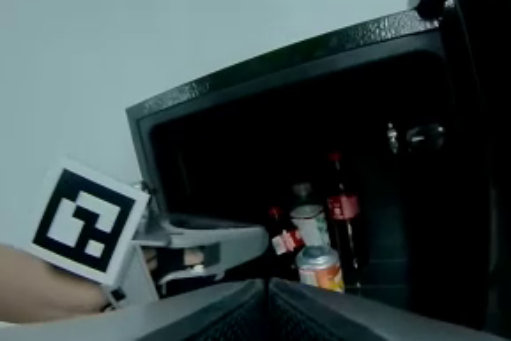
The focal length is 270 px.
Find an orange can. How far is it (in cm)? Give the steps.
Pixel: (317, 267)
Edges: (297, 269), (342, 269)
Span in the image = 342 - 297 = 45 px
Actual span ≈ 6.5 cm
Distance from the camera = focal length × actual span / span in the image = 270 × 6.5 / 45 = 39.0 cm
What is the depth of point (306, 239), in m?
0.508
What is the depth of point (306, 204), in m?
0.526
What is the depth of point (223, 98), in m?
0.258
